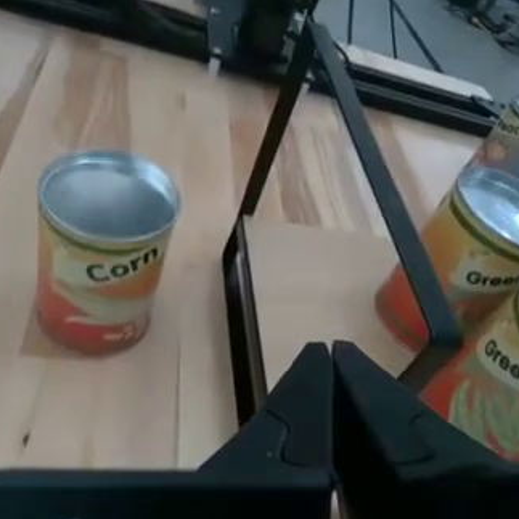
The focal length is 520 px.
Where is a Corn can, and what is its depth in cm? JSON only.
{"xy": [108, 249], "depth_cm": 24.3}
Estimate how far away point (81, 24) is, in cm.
54.5
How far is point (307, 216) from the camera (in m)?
0.460
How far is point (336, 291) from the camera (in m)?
0.340
